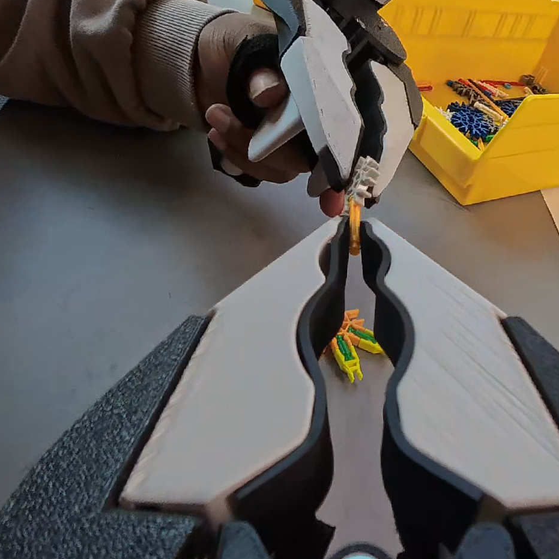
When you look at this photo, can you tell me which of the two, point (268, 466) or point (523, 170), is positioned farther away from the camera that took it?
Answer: Point (523, 170) is further.
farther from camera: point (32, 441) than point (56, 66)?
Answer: No.
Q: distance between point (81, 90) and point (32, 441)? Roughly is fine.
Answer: Estimated: 9 inches.
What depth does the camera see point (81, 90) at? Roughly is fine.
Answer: I'd say 14 inches.
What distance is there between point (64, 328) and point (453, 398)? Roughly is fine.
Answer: roughly 9 inches
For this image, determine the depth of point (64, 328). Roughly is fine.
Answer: The depth is 10 inches.
